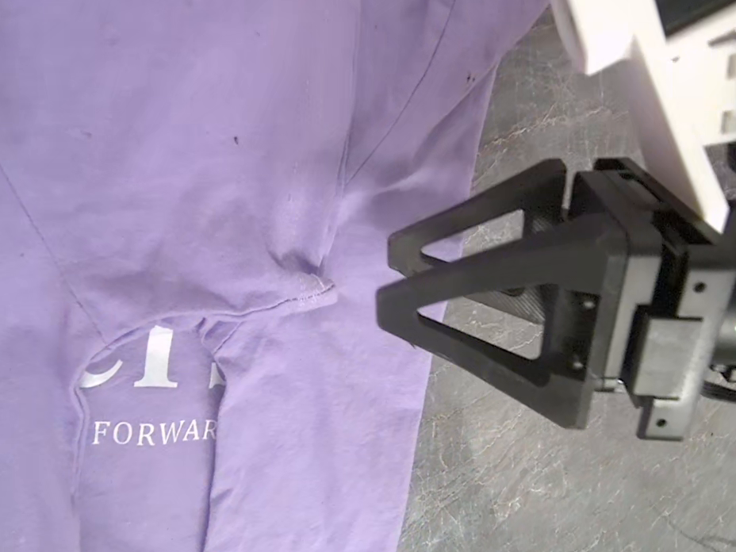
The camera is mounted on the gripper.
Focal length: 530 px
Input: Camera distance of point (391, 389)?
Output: 0.287m
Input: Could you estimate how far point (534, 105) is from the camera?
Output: 0.322m
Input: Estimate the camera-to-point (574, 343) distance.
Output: 0.177m
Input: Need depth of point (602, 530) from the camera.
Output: 0.463m
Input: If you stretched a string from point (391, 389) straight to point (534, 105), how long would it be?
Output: 0.174m
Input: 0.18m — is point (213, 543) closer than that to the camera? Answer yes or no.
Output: no
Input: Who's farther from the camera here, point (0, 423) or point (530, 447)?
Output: point (530, 447)
